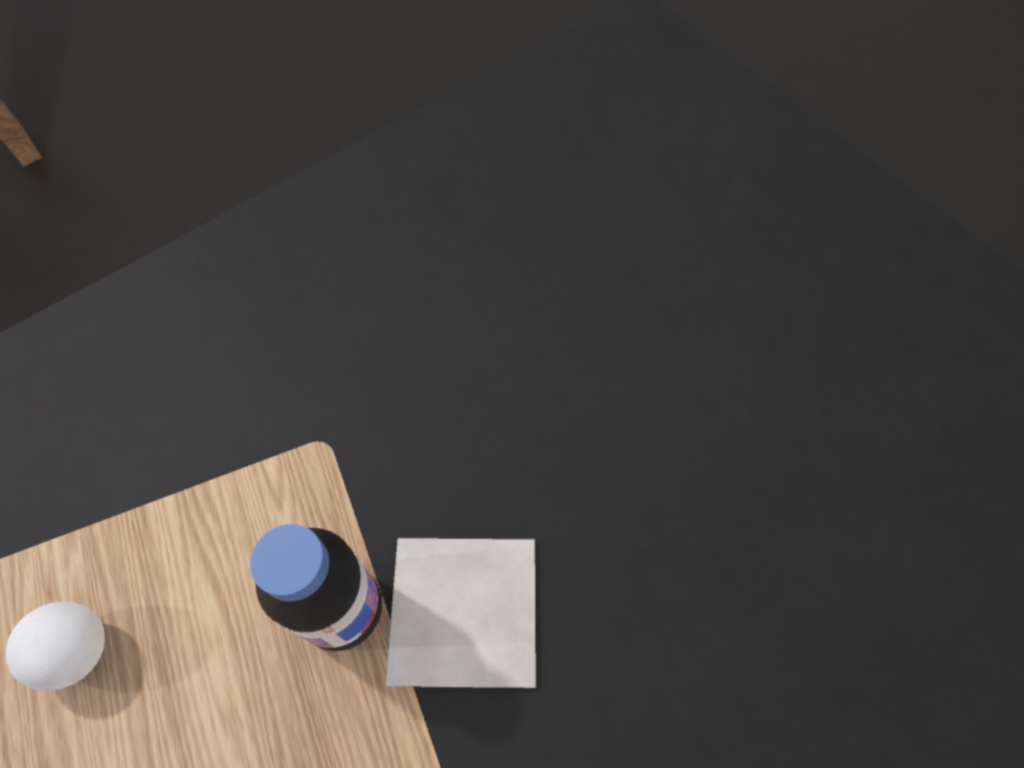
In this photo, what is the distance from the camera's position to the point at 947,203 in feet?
5.077

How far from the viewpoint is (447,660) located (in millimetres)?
387

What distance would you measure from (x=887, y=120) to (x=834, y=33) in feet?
0.994

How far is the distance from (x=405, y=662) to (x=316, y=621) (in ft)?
0.269

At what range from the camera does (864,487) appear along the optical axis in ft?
1.430

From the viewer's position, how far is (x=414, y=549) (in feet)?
1.358

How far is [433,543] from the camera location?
0.416 meters

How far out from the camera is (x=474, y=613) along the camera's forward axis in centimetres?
39.8

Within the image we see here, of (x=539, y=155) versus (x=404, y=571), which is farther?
(x=539, y=155)

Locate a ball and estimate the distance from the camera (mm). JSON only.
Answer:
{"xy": [55, 646], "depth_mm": 354}

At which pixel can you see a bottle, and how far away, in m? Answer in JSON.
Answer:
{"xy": [315, 586], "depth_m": 0.308}

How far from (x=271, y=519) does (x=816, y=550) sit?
0.316m

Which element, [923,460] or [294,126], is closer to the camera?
[923,460]

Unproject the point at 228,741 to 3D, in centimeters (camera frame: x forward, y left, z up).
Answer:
(37.1, 14.5, -18.3)

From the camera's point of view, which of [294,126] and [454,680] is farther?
[294,126]

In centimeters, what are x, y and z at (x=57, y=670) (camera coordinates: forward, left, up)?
(35.5, 22.2, -14.0)

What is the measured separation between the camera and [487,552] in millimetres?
413

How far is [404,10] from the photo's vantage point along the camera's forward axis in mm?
1830

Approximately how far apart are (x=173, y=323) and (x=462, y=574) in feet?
0.853
